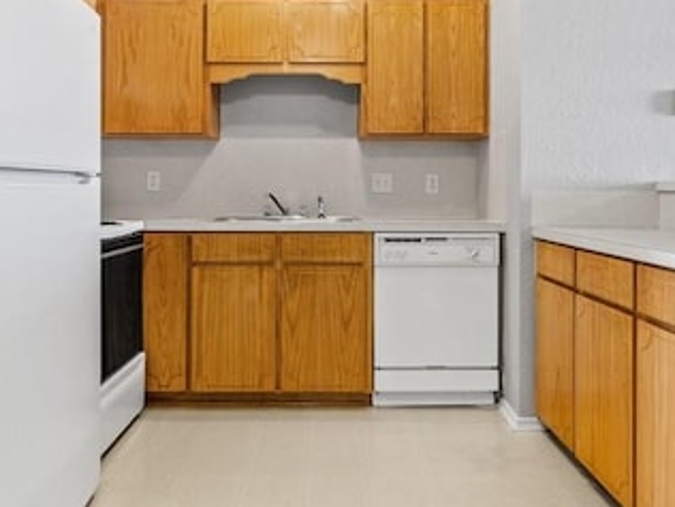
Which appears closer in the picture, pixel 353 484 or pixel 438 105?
pixel 353 484

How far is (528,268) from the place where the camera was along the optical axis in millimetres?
3540

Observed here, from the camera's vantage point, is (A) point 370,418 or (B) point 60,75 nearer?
(B) point 60,75

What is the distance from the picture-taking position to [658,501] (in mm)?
2180

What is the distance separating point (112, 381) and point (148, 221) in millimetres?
1166

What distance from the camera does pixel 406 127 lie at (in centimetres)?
417

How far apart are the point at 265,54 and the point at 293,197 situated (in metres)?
0.83

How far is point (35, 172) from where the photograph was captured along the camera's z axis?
2.02 m

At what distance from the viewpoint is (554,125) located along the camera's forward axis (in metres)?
3.43

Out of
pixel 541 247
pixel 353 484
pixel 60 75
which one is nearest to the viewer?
pixel 60 75

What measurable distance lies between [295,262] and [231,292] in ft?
1.14

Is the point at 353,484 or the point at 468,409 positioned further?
the point at 468,409

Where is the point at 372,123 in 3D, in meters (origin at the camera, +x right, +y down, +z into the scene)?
(0.19, -0.70, 4.17)

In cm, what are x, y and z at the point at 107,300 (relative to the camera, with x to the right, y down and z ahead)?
(-93, 19, 317)

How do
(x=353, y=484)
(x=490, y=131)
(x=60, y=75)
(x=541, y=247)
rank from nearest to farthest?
(x=60, y=75) < (x=353, y=484) < (x=541, y=247) < (x=490, y=131)

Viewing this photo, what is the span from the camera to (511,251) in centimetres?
360

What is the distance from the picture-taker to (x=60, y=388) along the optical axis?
2.24m

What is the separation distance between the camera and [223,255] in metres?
3.83

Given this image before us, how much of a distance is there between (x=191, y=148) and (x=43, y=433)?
2.56 m

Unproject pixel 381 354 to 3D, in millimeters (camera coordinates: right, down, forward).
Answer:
(211, 484, 3844)

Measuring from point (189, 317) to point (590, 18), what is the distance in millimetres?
2312

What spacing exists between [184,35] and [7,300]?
254 cm

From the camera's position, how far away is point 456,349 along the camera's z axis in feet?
12.6
